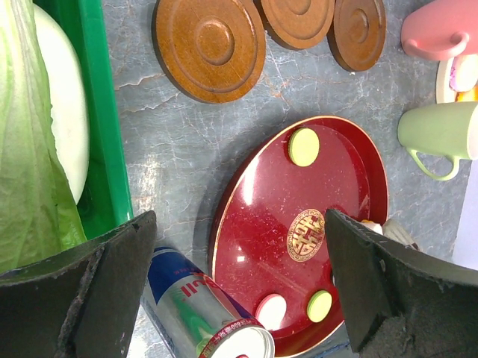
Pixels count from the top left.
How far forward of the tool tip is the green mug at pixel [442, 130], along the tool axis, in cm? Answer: About 23.6 centimetres.
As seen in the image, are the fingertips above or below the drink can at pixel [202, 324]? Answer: Above.
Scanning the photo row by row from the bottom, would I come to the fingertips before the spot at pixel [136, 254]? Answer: No.
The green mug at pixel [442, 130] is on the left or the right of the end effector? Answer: Right.
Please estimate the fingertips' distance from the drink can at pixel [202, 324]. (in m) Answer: About 0.071 metres.
